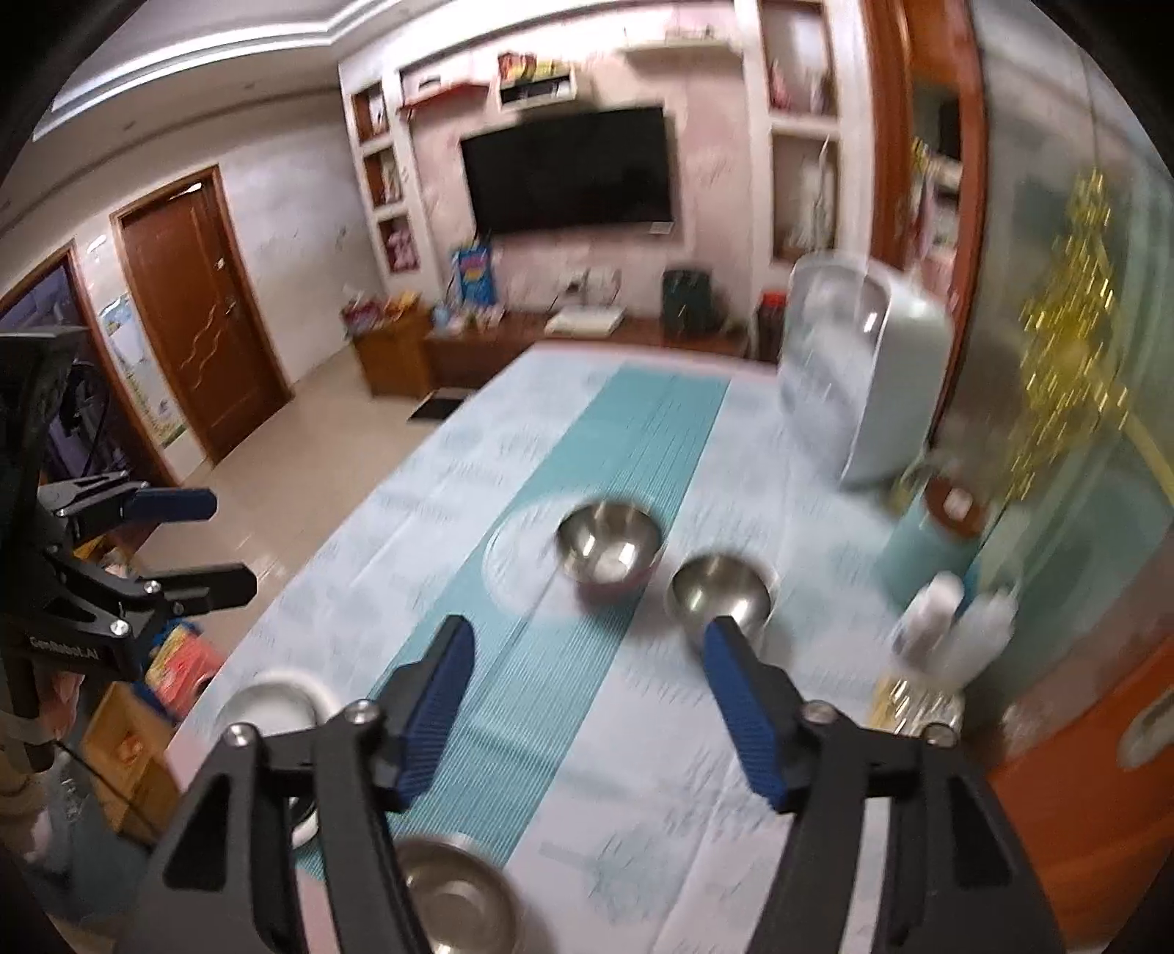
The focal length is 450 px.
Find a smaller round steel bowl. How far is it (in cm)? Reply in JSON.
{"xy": [609, 544], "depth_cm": 51.4}
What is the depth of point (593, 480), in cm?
64.8
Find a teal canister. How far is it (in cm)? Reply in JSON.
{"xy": [935, 538], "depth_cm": 35.6}
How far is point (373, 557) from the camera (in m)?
0.58
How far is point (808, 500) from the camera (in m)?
0.57
